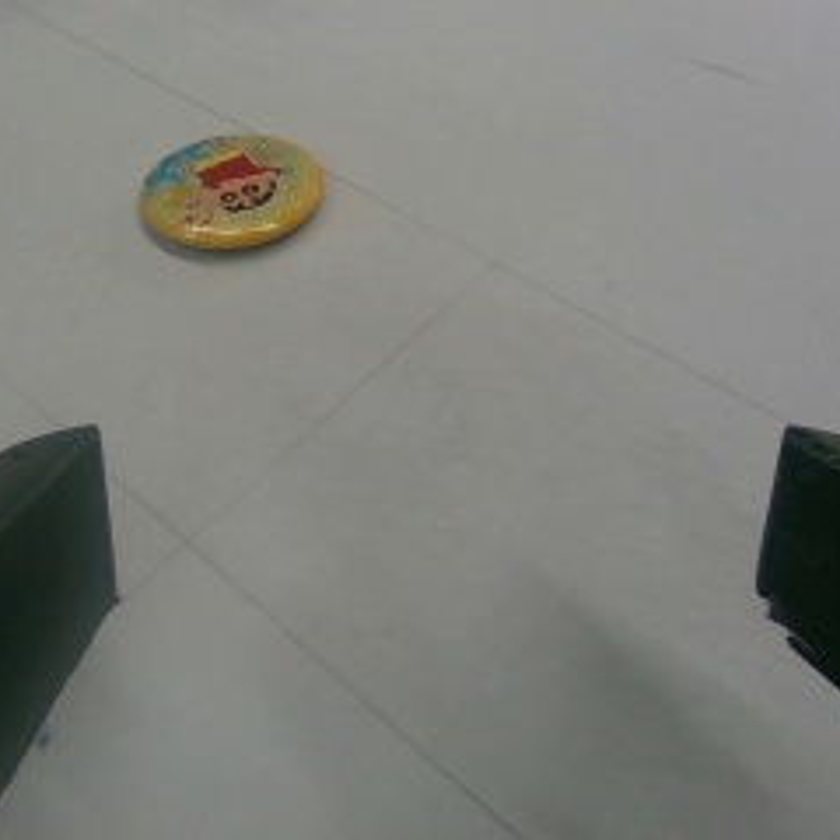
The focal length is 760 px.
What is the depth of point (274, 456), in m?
0.14
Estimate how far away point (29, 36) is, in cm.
23.6
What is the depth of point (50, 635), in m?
0.08
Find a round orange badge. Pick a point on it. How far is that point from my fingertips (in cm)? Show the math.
Where the fingertips would meet: pixel (426, 463), depth ≈ 11.2 cm
Round orange badge: pixel (229, 194), depth ≈ 17.8 cm
Ahead = object depth - fingertip depth = 17.8 - 11.2 = 6.6 cm
Right of the fingertips ≈ -4.1 cm
Down from the fingertips ≈ -5.9 cm
Distance = √(ahead² + right² + down²) = √(6.6² + (-4.1)² + (-5.9)²) = 9.8 cm
